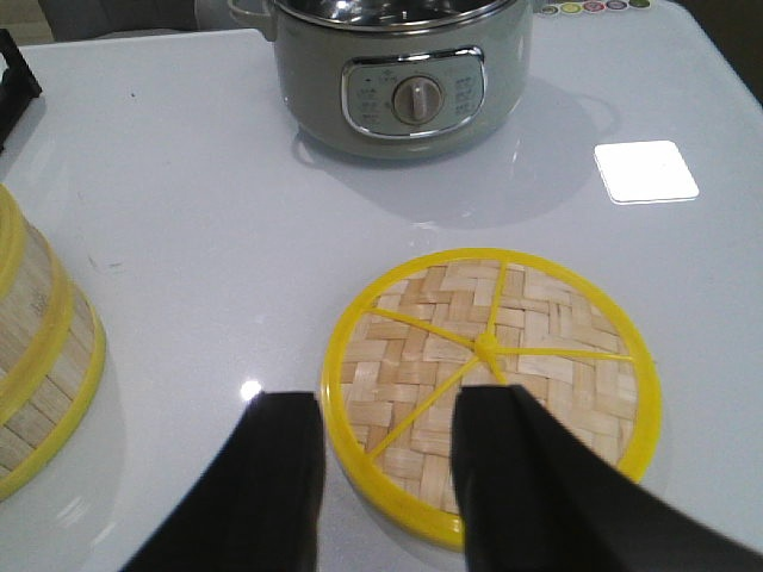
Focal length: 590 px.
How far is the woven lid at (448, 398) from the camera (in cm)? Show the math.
Real size ≈ 21.8 cm
Endpoints: (334, 444), (633, 326)
Size in the image = sqrt((633 - 334)^2 + (444 - 326)^2) = 321 px
Distance from the camera = focal length * real size / size in the image = 590 * 21.8 / 321 = 40.1 cm
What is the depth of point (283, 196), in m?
0.548
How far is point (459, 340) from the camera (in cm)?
38.5
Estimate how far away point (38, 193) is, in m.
0.570
